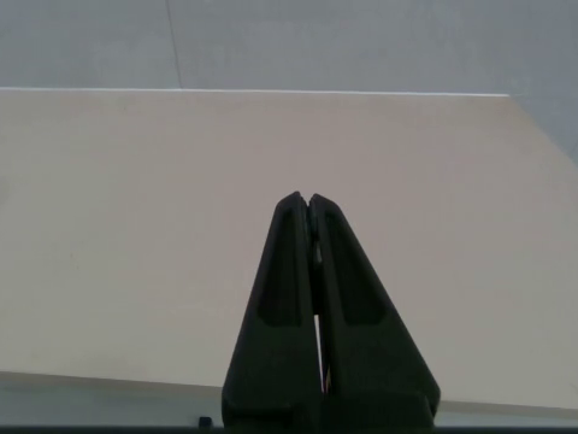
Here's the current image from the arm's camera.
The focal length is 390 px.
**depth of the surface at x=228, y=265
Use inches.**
14.7 in

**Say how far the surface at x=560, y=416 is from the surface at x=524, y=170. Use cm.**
29.1 cm

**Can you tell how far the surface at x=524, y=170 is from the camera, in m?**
0.481 m

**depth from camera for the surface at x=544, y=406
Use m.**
0.290 m

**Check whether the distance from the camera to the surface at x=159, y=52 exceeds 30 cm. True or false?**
true

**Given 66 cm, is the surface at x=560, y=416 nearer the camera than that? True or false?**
true

